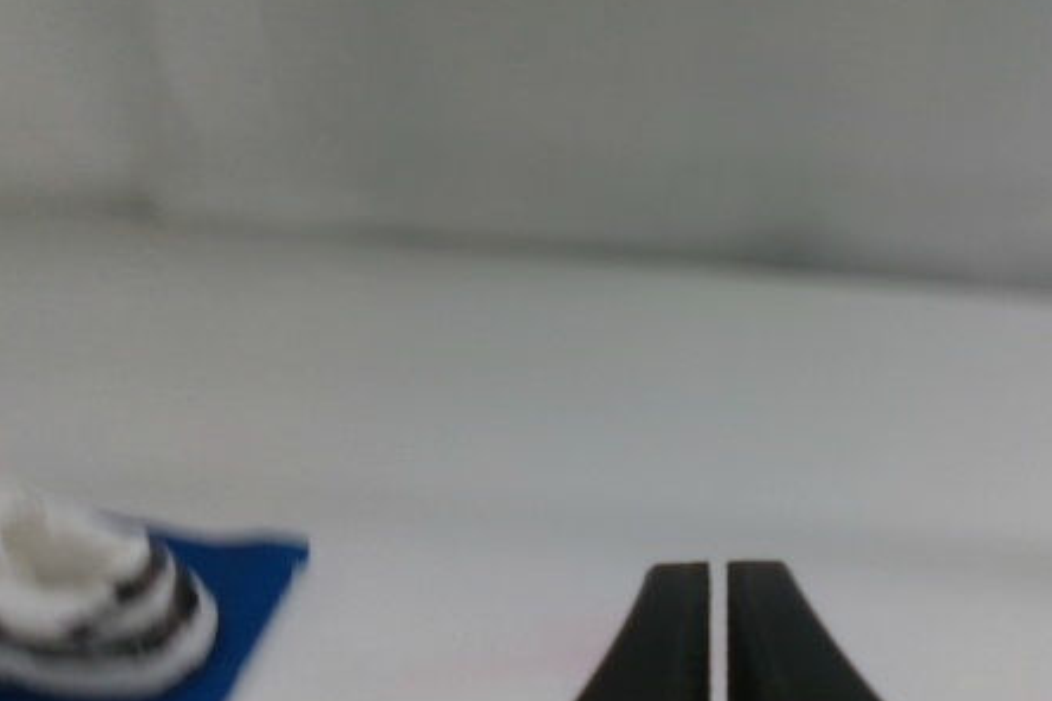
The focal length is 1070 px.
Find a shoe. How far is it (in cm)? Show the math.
Pixel: (67, 609)
Edge pixels: (62, 696), (73, 507)
Span in pixels = √((73 − 62)² + (696 − 507)²) = 189 px
Actual span ≈ 6.5 cm
Depth = focal length × actual span / span in pixels = 1070 × 6.5 / 189 = 36.8 cm
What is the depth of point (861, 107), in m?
0.566
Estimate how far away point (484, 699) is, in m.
0.386
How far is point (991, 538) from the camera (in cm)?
45.8
